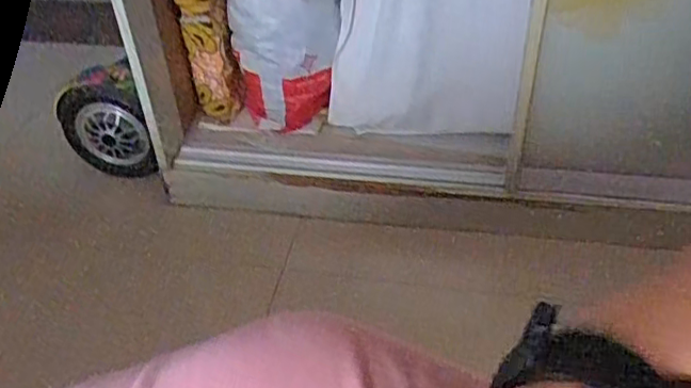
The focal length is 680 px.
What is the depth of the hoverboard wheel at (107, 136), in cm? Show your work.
Edges: (62, 94), (157, 170)
Actual size ≈ 28.6 cm
Size in the image = √((157 − 62)² + (170 − 94)²) = 122 px
Depth = focal length × actual size / size in the image = 680 × 28.6 / 122 = 159.4 cm
